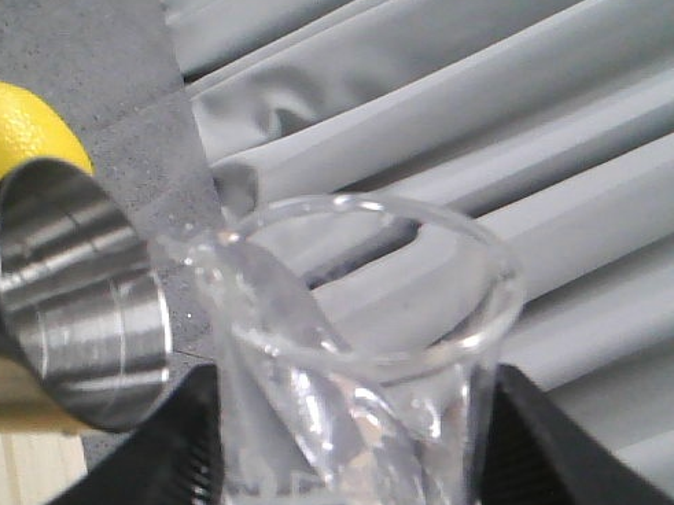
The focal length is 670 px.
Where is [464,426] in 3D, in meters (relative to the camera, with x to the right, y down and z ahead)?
(0.020, 0.027, 0.104)

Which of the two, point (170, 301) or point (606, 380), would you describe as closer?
point (170, 301)

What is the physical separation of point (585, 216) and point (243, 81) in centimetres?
40.7

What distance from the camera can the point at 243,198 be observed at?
729mm

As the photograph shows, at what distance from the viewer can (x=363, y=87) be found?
2.471 ft

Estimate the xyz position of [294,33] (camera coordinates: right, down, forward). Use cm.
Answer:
(-4.8, -24.8, 75.7)

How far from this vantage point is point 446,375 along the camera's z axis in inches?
3.79

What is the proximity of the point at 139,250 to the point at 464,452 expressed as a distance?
7.7cm

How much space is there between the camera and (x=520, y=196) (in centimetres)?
64.1

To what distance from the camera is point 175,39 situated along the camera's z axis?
82.6 centimetres

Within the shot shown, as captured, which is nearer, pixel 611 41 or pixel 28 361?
pixel 28 361

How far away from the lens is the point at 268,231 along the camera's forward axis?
11.6 cm

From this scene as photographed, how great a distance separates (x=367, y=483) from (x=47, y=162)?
0.077m

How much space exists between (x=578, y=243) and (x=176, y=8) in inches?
22.52

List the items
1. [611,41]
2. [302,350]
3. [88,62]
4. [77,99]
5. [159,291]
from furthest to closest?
[611,41] → [88,62] → [77,99] → [159,291] → [302,350]

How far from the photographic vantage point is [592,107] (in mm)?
643

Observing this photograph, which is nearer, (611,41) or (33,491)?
(33,491)

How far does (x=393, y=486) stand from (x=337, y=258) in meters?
0.042

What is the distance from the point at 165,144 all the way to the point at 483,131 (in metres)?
0.324

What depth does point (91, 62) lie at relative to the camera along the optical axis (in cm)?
58.6

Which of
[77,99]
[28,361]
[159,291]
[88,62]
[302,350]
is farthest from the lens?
[88,62]

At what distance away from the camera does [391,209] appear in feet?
0.435

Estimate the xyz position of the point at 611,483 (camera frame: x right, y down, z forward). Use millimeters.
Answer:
(32, 27, 79)
